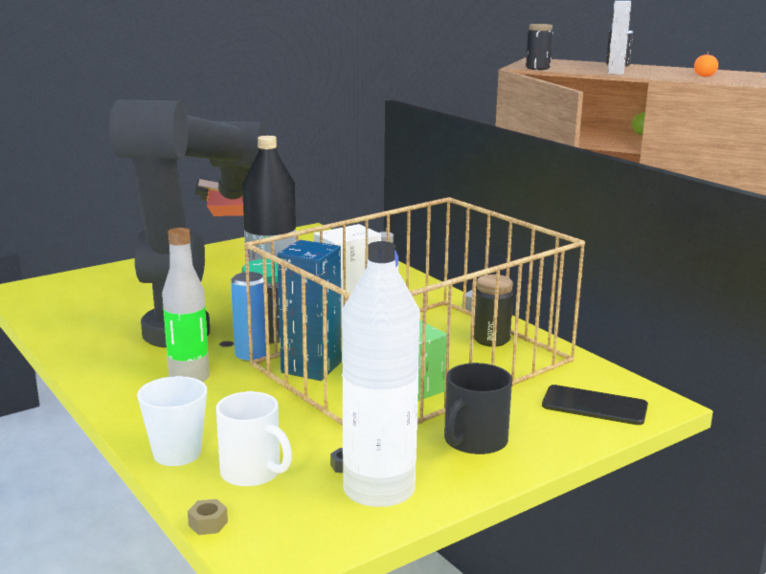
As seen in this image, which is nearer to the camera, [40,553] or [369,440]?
[369,440]

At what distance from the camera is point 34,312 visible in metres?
1.64

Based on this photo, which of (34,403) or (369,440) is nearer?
(369,440)

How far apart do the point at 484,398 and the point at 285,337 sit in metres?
0.32

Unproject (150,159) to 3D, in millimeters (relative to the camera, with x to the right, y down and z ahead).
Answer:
(-340, -187, 1368)

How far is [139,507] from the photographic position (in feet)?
8.34

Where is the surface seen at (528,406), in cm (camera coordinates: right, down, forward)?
(20.8, 17.1, 133.8)

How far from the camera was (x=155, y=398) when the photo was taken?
1.21 metres

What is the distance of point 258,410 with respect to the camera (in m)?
1.18

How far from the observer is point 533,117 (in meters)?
2.73

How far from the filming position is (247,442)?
3.670 feet

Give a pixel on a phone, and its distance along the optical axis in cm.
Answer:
(596,405), 132.5 cm

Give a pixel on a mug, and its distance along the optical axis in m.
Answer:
(250, 439), 1.118 m

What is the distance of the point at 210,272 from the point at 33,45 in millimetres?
1782

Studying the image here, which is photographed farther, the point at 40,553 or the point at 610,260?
the point at 40,553

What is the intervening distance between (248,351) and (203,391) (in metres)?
0.26

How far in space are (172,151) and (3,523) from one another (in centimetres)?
155.1

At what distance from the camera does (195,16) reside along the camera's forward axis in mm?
3349

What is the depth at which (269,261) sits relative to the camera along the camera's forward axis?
154.1cm
